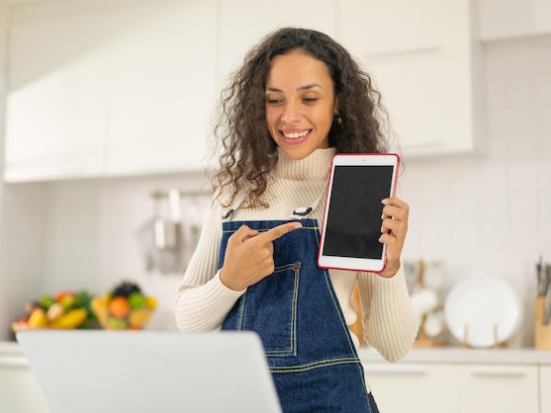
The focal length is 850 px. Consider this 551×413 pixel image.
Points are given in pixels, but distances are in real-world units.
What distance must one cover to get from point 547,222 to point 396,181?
218cm

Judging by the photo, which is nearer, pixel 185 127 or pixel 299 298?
pixel 299 298

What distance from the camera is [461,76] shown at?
3.18m

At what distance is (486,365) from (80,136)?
203 centimetres

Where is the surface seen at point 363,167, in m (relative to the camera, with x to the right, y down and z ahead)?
(0.14, -0.06, 1.35)

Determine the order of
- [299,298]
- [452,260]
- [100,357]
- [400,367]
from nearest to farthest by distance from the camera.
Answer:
1. [100,357]
2. [299,298]
3. [400,367]
4. [452,260]

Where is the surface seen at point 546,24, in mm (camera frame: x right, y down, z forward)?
(1028, -692, 3229)

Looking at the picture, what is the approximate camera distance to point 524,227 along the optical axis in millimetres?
3358

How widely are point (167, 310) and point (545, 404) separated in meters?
1.81

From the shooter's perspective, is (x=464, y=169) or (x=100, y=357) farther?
(x=464, y=169)

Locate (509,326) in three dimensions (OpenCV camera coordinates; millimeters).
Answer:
(879, 451, 3191)

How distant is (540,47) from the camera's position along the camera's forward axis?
338 cm

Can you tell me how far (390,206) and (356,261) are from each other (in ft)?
0.33

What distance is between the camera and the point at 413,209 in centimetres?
354

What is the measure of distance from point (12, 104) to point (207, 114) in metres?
1.01

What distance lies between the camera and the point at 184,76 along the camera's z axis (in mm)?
3639

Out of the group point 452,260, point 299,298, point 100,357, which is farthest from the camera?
point 452,260

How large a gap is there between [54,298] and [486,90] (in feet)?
7.08

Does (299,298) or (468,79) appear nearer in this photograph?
(299,298)

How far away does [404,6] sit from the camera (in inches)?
129

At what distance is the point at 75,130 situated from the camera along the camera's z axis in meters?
3.81

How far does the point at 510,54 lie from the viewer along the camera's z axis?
3418mm

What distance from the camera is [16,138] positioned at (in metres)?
3.91
